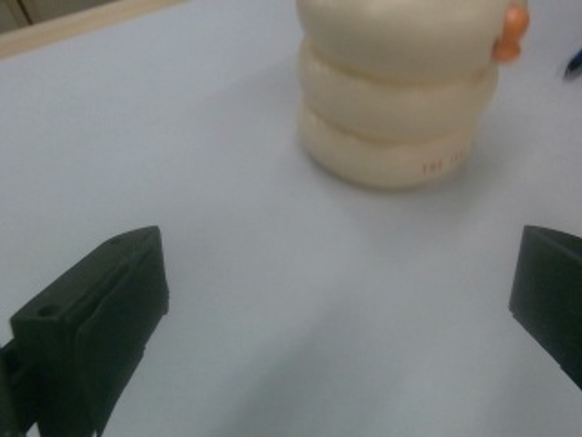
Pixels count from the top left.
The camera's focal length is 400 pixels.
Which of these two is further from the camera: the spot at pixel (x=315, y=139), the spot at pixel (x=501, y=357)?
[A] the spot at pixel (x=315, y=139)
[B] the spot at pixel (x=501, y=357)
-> [A]
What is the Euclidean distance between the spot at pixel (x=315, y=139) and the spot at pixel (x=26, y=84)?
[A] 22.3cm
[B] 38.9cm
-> [A]
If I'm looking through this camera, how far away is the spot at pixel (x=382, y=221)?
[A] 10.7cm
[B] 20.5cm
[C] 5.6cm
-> [B]
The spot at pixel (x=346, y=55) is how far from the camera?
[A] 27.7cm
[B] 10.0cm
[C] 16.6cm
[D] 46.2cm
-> [C]
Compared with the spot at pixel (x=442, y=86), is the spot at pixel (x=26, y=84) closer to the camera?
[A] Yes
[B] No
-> [B]
